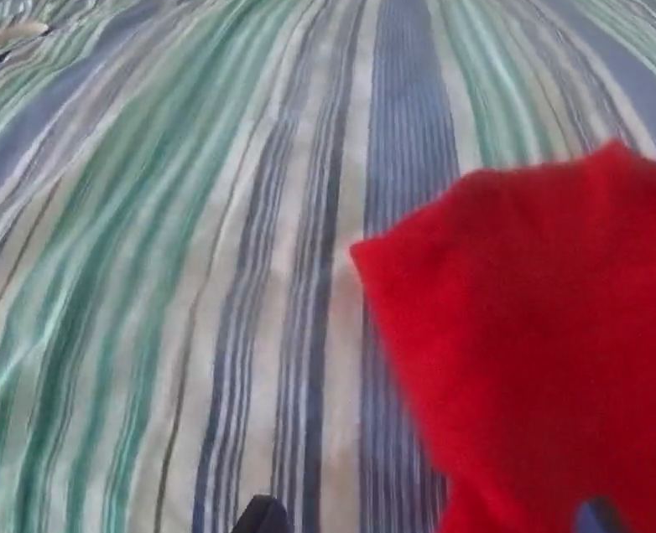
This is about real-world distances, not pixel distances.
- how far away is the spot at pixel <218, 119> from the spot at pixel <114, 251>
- Roughly 5.0 in in a straight line.
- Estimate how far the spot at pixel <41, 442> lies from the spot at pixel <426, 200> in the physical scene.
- ~8.4 in
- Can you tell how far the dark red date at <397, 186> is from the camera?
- I don't see the dark red date anywhere in the frame.
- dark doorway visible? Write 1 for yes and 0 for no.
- 0
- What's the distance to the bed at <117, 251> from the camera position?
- Somewhere near 9.9 in.
